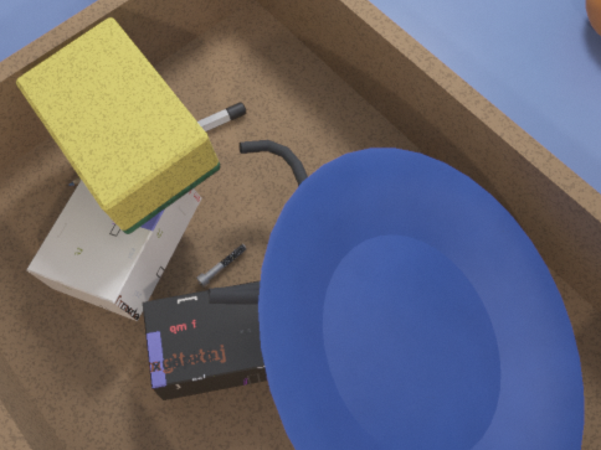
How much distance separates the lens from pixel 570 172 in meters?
0.374

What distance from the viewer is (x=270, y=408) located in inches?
15.59

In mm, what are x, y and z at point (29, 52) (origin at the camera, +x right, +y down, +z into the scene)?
(-158, -100, 400)

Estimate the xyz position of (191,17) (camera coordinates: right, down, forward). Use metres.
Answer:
(-0.074, -0.141, 0.472)

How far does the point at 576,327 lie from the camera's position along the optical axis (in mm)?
417

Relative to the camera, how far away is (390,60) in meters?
0.417

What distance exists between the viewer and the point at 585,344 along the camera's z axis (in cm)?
41.3

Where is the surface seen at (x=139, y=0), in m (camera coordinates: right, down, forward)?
(-0.098, -0.138, 0.423)

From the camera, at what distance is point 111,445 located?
0.387m

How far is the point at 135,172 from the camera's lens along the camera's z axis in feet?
1.160

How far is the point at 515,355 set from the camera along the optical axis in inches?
14.52

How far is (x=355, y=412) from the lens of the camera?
1.016ft

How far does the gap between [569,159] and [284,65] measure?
7.67 inches
